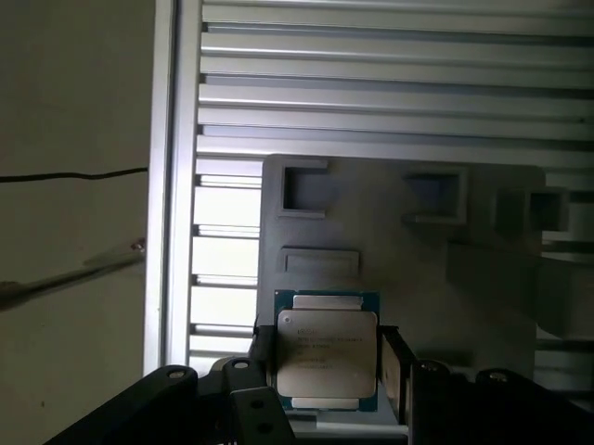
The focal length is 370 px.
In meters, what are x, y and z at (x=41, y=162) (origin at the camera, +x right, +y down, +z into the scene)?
(-0.794, -0.199, 1.123)

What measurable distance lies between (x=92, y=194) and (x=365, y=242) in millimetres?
1091

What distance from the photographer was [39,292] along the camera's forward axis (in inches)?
44.68

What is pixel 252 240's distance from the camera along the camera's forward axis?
0.950 ft

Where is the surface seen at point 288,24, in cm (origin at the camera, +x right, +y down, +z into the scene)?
(-0.8, -15.8, 28.3)

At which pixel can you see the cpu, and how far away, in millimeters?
(327, 345), 154 millimeters

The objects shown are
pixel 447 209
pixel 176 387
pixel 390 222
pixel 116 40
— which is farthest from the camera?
pixel 116 40

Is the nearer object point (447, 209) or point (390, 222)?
point (447, 209)

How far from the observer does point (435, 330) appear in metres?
0.283

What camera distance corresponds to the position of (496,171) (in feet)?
0.916

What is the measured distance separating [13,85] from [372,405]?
1.417 meters

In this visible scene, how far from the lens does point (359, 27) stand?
0.927 feet

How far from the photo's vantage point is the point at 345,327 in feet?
0.507

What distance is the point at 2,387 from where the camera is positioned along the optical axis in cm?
115.6

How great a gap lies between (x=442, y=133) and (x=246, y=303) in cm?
20.4

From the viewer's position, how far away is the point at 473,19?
0.919 ft

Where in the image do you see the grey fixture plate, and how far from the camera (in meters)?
(408, 278), 0.282 meters

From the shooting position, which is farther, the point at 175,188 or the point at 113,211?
the point at 113,211

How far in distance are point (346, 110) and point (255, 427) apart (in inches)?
9.78
